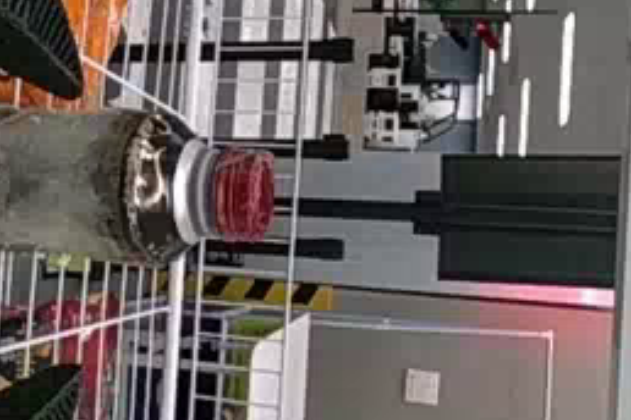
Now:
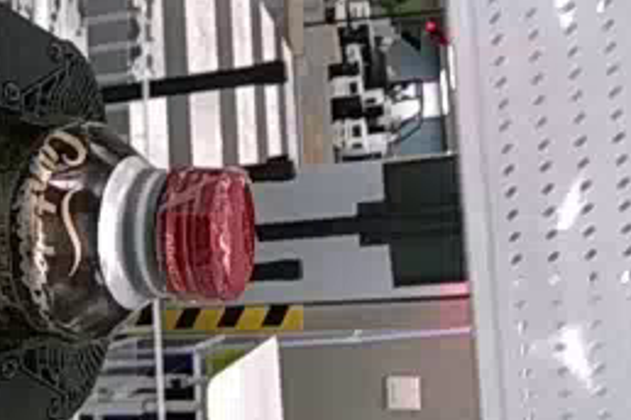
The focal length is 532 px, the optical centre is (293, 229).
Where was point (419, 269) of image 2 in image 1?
[466, 265]
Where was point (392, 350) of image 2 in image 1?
[419, 343]
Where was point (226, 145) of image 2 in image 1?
[266, 119]
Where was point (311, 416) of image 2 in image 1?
[327, 397]
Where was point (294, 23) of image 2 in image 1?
[343, 6]
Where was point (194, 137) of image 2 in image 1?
[237, 108]
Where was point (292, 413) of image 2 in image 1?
[308, 392]
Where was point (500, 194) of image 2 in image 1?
out of view
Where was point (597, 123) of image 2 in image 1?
out of view
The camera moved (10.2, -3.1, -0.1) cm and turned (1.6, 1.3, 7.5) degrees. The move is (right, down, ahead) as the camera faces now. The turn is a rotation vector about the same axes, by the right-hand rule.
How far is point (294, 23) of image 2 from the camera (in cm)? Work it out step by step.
In image 1: (343, 6)
Lens distortion: small
With the camera's turn undone = (343, 6) rotated by (-1.6, -1.3, -7.5) degrees = (302, 20)
Disparity in x = 302 - 294 = 8 px, too small to triangulate
Depth by eye ~ 661.9 cm
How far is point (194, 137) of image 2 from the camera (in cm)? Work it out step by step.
In image 1: (237, 108)
Lens distortion: small
With the camera's turn undone = (237, 108) rotated by (-1.6, -1.3, -7.5) degrees = (211, 132)
Disparity in x = 211 - 194 = 17 px
Pixels from centre = 211 - 293 = -82 px
Depth = (focal length * move right - pixels from centre * move ahead) / disparity = (532 * 10.2 - (-82) * (-0.1)) / 17 = (5426.4 - 8.2) / 17 = 5418.2 / 17 = 318.7 cm
